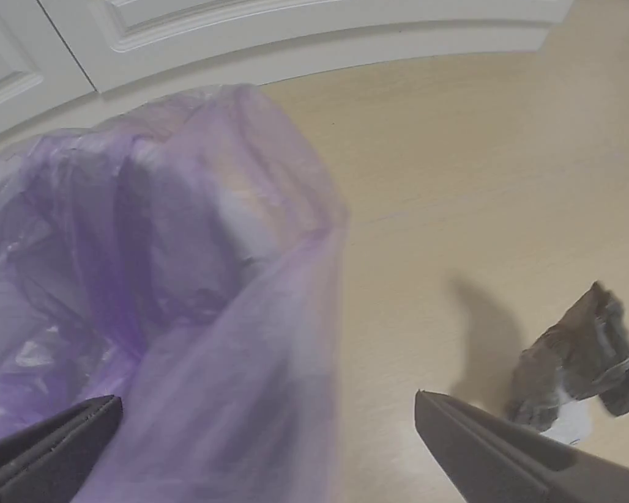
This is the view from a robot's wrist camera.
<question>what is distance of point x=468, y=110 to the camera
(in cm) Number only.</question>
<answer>44.5</answer>
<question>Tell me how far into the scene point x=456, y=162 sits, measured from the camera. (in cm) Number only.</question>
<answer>41.0</answer>
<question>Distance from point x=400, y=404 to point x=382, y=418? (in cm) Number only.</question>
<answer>2.3</answer>
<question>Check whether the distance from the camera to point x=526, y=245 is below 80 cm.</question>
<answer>Yes.</answer>
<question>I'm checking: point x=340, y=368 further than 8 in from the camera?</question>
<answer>Yes.</answer>
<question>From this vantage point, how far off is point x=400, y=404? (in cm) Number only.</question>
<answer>30.8</answer>
